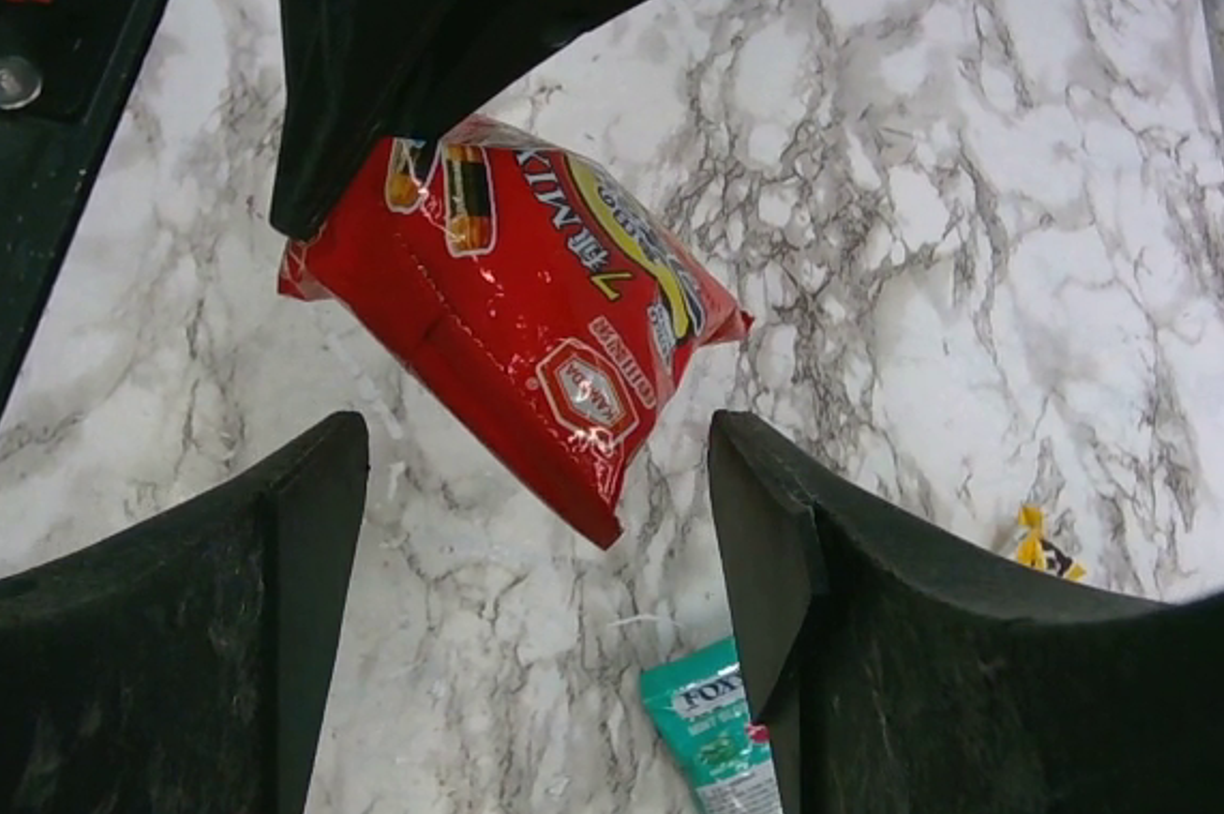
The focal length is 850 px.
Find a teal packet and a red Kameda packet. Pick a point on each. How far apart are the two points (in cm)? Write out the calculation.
Teal packet: pixel (693, 695), depth: about 38.2 cm
Red Kameda packet: pixel (494, 255), depth: about 15.4 cm
Offset in the image plane: about 19.4 cm
Depth offset = 38.2 - 15.4 = 22.8 cm
Total distance = sqrt(offset in the image plane^2 + depth offset^2) = sqrt(19.4^2 + 22.8^2) = 29.9 cm
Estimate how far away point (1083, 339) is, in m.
0.52
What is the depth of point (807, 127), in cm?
52.5
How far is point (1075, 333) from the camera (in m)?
0.52
